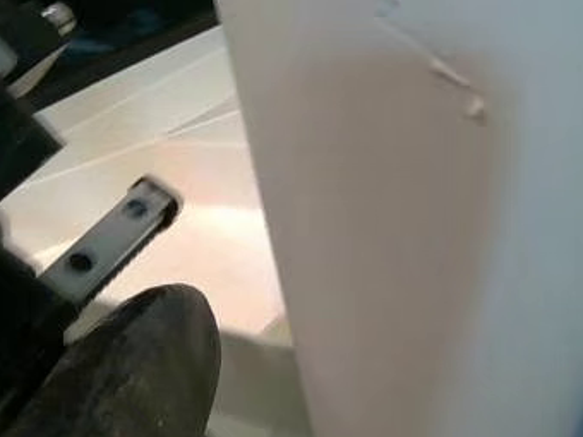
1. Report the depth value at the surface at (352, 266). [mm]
approximately 69 mm
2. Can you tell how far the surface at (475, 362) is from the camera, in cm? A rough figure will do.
approximately 7 cm
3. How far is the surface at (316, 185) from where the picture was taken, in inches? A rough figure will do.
approximately 3 in
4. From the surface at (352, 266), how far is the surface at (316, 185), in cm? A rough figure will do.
approximately 1 cm
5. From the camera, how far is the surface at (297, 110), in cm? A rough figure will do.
approximately 6 cm
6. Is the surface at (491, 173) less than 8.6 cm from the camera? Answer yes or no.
yes
